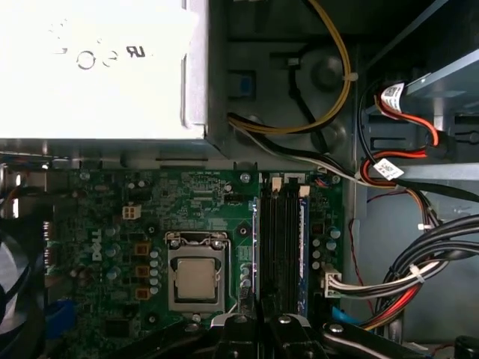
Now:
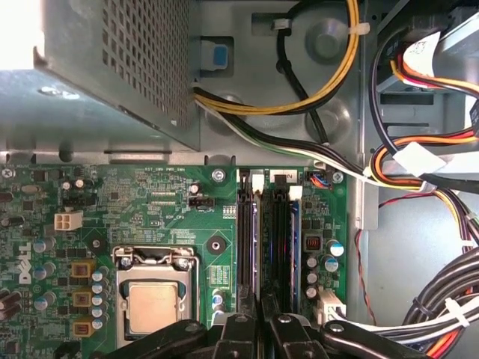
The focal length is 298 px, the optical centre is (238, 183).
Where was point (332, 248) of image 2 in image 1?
[332, 233]
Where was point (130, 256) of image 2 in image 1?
[178, 239]
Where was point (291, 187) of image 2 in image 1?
[301, 186]
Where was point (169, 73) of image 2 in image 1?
[222, 111]
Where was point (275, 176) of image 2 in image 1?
[289, 178]
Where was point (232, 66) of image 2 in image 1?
[254, 93]
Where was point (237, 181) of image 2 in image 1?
[260, 182]
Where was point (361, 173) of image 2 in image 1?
[353, 176]
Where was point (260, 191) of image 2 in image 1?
[277, 190]
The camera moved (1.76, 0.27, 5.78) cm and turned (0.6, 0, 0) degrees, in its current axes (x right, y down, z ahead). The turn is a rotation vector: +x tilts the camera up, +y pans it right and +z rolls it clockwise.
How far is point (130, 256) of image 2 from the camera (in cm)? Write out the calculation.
Same point in image 1: (178, 239)
Lens distortion: small
Without the rotation = (178, 239) rotated by (-0.6, 0, 0) degrees = (178, 242)
Parallax in x = 178 - 130 = 48 px
Pixels from centre = 178 - 238 = -60 px
Depth = (focal length * move right - pixels from centre * move ahead) / parallax = (298 * 1.76 - (-60) * 5.78) / 48 = (524.48 - (-346.8)) / 48 = 871.28 / 48 = 18.2 cm
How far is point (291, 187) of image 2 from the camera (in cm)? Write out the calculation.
Same point in image 1: (301, 186)
Lens distortion: small
Without the rotation = (301, 186) rotated by (-0.6, 0, 0) degrees = (301, 189)
Parallax in x = 301 - 291 = 10 px
Pixels from centre = 301 - 238 = 63 px
Depth = (focal length * move right - pixels from centre * move ahead) / parallax = (298 * 1.76 - 63 * 5.78) / 10 = (524.48 - 364.14) / 10 = 160.34 / 10 = 16.0 cm
